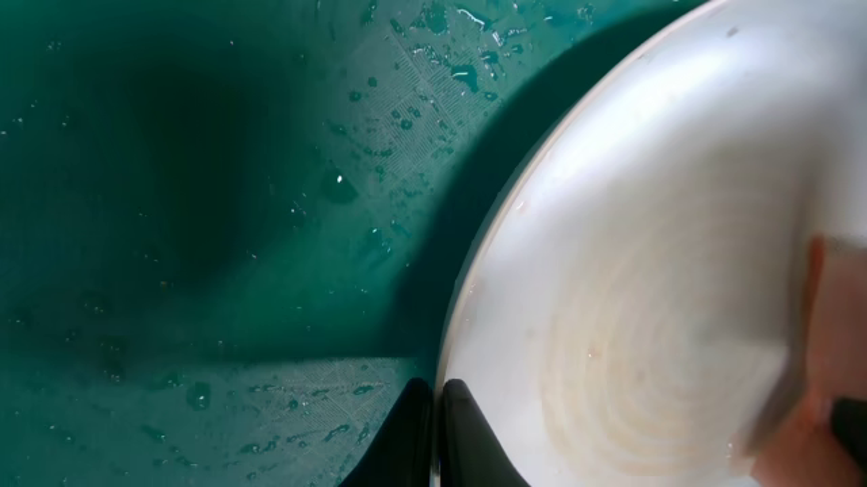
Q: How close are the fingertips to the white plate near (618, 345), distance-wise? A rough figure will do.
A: It's 6 cm.
